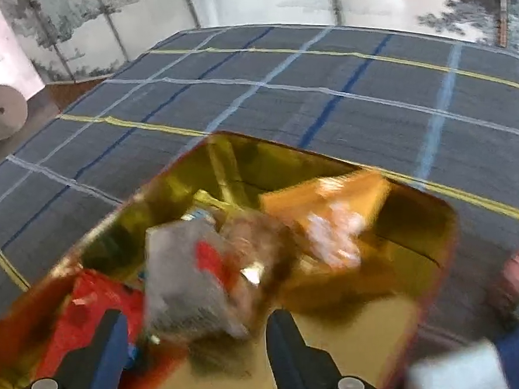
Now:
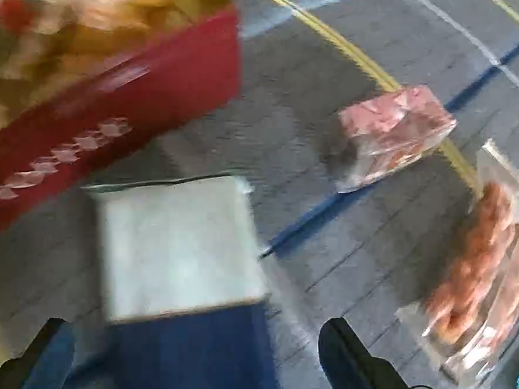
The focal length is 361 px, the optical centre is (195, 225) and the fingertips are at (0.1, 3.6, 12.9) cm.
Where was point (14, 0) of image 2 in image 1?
[212, 250]
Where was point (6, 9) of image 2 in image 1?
[207, 262]
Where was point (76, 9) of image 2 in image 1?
[314, 250]
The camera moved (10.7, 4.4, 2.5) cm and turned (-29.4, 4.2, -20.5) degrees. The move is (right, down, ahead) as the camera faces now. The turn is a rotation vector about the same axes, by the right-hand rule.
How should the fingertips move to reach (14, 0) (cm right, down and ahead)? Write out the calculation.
Match in image 1: (212, 250)
Lens distortion: too large to triangulate
Depth by eye ≈ 14.5 cm
Right of the camera ≈ -9.5 cm
Down from the camera ≈ -11.9 cm
Offset = (right, down, depth) - fingertips = (-9.5, -11.9, 14.5) - (0.1, 3.6, 12.9) = (-9.6, -15.5, 1.6) cm
Would the fingertips close on that exact spot? no
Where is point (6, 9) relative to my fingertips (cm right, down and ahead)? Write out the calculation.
Match in image 1: (207, 262)
Lens distortion: too large to triangulate
Depth by eye ≈ 14.6 cm
Right of the camera ≈ -10.0 cm
Down from the camera ≈ -11.4 cm
Offset = (right, down, depth) - fingertips = (-10.0, -11.4, 14.6) - (0.1, 3.6, 12.9) = (-10.1, -15.0, 1.7) cm
Would the fingertips close on that exact spot? no
